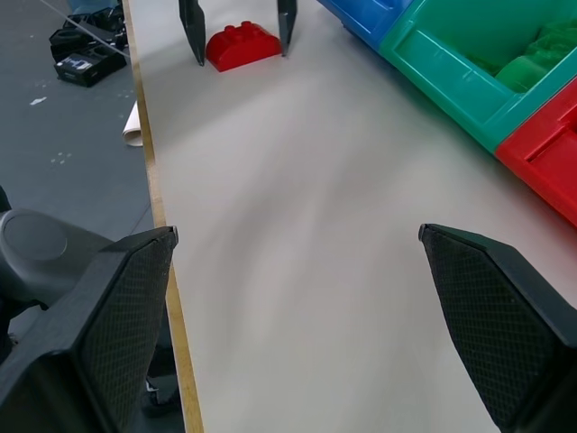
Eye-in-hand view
> Let me know the length of the red block at pixel column 235, row 47. Answer in a sentence.
I'd guess 0.058m.
> width of the red block at pixel column 235, row 47? Tell me briefly.
Something like 0.032m.
> Hey, which is nearer the camera, the red block at pixel column 235, row 47 or the green bin? Answer in a sentence.
The green bin sits closer.
